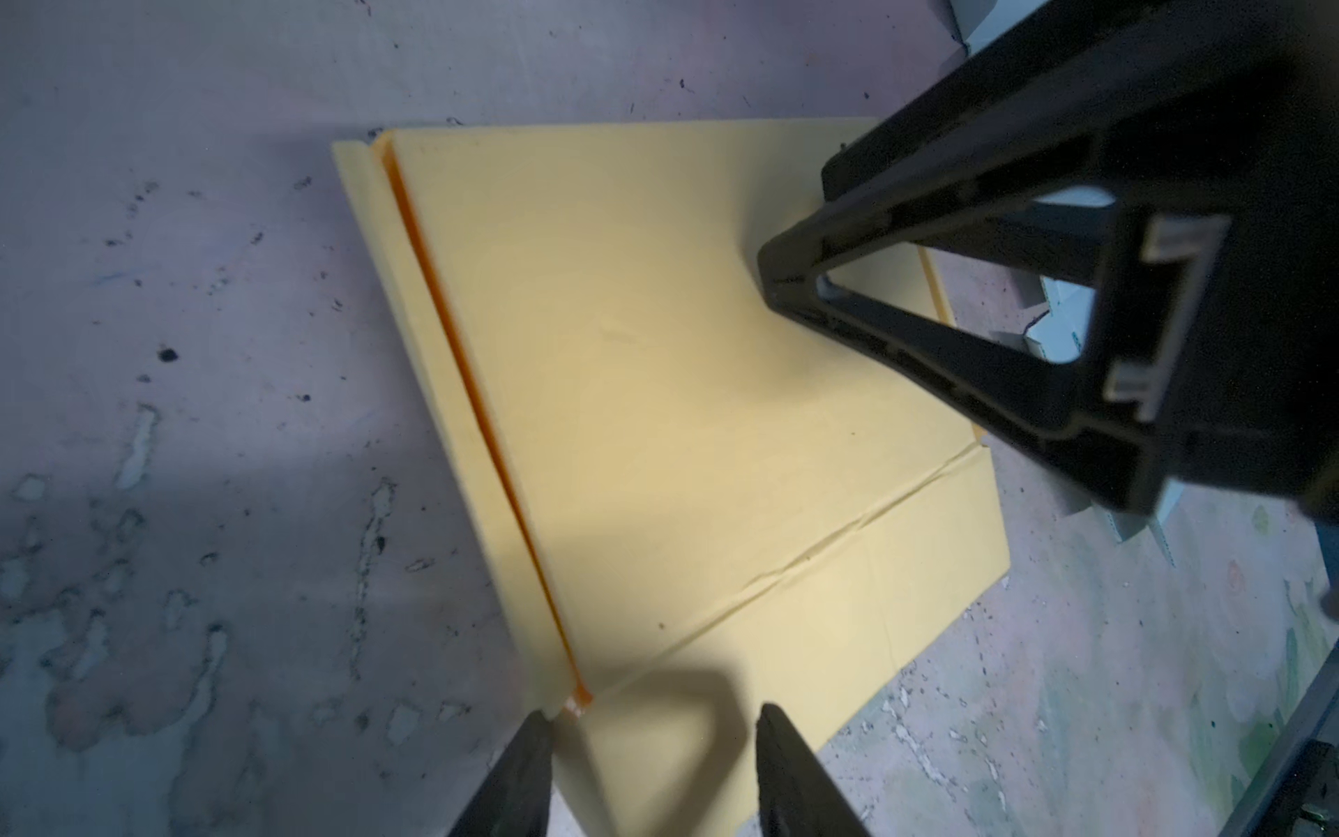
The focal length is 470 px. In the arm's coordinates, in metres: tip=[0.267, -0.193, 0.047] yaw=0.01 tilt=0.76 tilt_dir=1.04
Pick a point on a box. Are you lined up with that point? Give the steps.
Box: pixel (689, 398)
Where the gripper would land if lowered vertically: (647, 729)
Error right in the image: about 0.009 m
Error up in the image: about 0.064 m
Image right, in the arm's axes = (cos(yaw), sin(yaw)) = (cos(0.01), sin(0.01)) = (1.000, 0.010)
Image up, in the arm's axes = (-sin(yaw), cos(yaw)) = (-0.010, 1.000)
Move = error right * image right + error up * image up = 0.009 * (1.000, 0.010) + 0.064 * (-0.010, 1.000) = (0.008, 0.064) m
Target = tip + move = (0.267, -0.193) + (0.008, 0.064) = (0.275, -0.129) m
Distance to move = sqrt(0.008^2 + 0.064^2) = 0.064 m
Lined up (within 0.02 m)? 0.064 >= 0.02, so no
